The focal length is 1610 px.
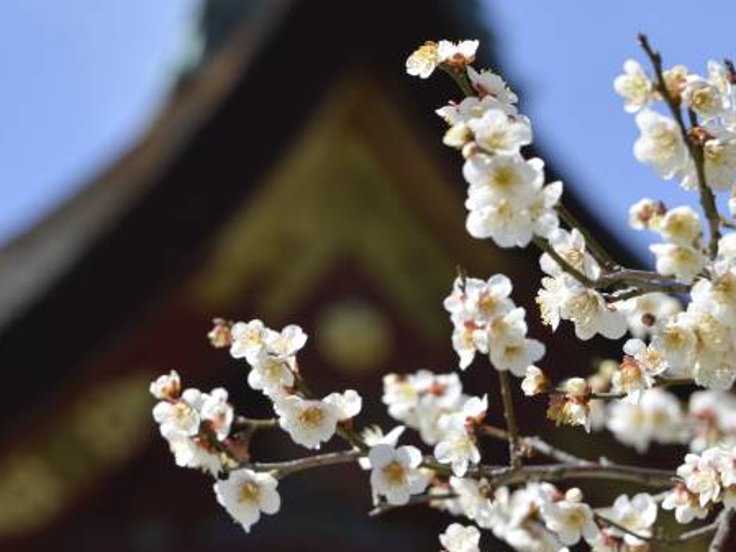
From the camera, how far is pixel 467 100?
2130 millimetres

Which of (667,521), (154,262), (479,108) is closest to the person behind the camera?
(479,108)

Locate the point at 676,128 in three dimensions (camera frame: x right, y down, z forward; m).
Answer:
(0.43, -0.21, 2.26)

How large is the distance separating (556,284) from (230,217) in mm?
3505

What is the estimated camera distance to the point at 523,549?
2.60 metres

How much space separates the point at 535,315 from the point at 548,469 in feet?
11.4

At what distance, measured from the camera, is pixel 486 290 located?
2240mm

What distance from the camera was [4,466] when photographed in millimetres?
5336

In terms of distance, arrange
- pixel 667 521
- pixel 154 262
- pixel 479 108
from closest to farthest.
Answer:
pixel 479 108, pixel 667 521, pixel 154 262

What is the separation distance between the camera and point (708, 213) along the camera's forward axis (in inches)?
86.4

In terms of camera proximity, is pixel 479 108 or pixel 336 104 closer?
pixel 479 108

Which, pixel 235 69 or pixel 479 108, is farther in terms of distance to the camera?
pixel 235 69

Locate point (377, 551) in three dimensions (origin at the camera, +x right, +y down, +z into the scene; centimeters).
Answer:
(3, 95, 557)

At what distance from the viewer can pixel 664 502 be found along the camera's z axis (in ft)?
7.90

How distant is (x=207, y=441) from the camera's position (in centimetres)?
245

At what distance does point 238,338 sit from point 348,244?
3434 mm

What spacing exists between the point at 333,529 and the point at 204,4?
6697 mm

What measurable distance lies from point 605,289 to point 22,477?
3433 millimetres

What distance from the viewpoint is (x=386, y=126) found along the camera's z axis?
5.80 meters

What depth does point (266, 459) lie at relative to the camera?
5.63 meters

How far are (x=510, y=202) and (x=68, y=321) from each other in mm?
3599

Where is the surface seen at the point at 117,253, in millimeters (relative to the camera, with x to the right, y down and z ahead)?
(-860, -78, 5605)

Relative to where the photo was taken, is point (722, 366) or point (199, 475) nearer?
point (722, 366)
